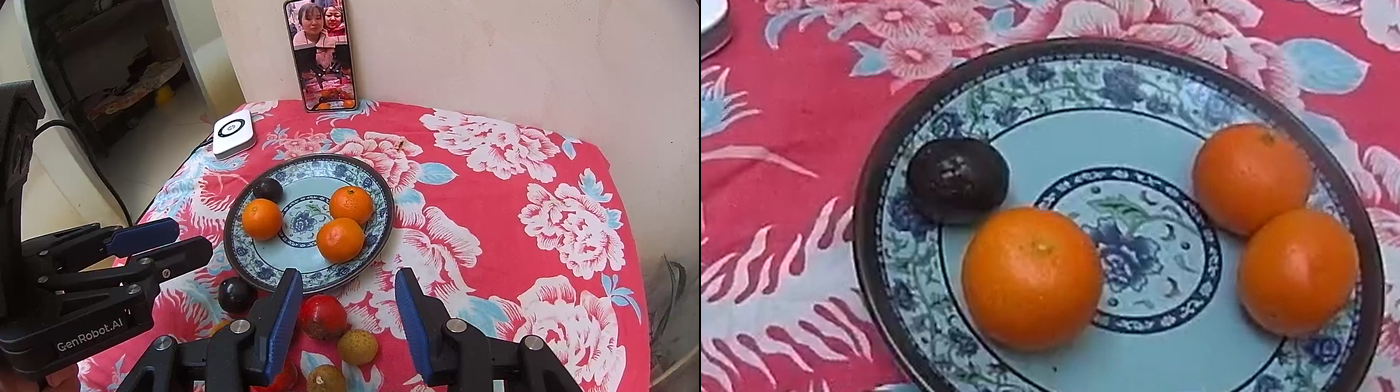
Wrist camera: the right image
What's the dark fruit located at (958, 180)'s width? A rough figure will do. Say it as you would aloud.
Three centimetres
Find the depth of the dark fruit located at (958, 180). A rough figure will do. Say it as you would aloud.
Twenty centimetres
